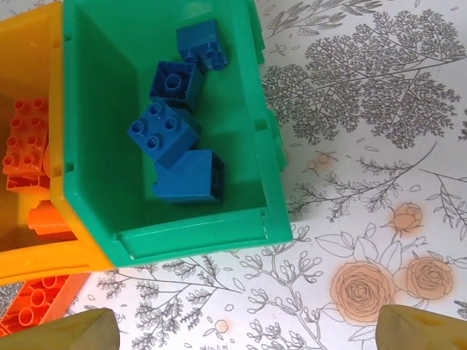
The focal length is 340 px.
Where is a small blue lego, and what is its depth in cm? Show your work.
Location: (199, 40)
Edges: (194, 25), (207, 70)
Size in pixels = sqrt((207 - 194)^2 + (70 - 25)^2) = 47 px
Real size ≈ 3.3 cm
Depth = focal length * real size / size in pixels = 340 * 3.3 / 47 = 23.9 cm
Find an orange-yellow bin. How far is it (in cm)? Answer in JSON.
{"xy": [13, 56], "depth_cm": 25.1}
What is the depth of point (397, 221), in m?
0.219
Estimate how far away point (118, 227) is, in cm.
21.6
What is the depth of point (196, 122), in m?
0.251
